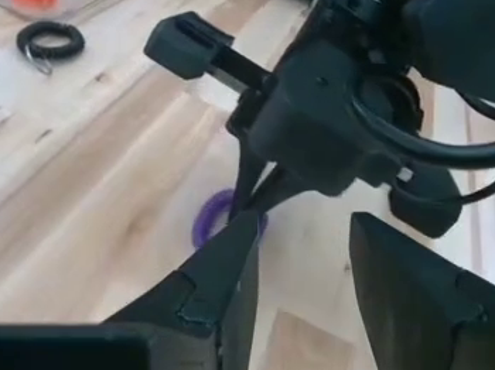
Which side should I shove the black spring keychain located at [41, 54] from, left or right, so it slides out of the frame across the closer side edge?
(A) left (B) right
(B)
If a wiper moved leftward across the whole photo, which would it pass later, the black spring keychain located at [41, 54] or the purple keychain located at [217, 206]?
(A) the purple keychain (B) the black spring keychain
(B)
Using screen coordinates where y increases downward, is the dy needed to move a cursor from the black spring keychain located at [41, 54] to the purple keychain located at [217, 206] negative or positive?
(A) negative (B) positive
(B)
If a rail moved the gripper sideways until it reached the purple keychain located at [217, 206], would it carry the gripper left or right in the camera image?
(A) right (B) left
(B)
